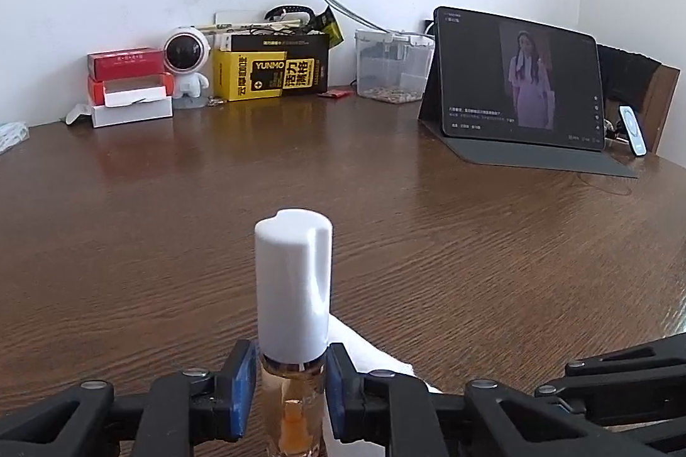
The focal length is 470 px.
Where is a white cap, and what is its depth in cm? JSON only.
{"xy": [293, 241], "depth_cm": 11.0}
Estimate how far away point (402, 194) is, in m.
0.420
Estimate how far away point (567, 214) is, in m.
0.397
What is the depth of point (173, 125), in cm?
61.2
